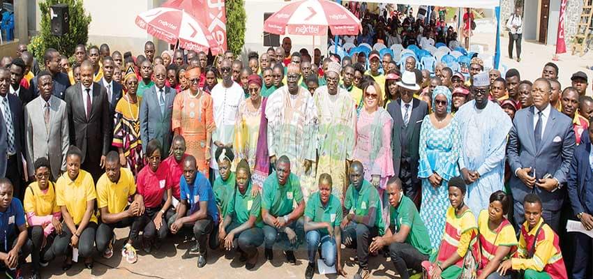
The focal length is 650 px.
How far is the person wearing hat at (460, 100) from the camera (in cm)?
703.9
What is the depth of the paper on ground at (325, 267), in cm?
618.8
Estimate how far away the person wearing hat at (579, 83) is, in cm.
756.6
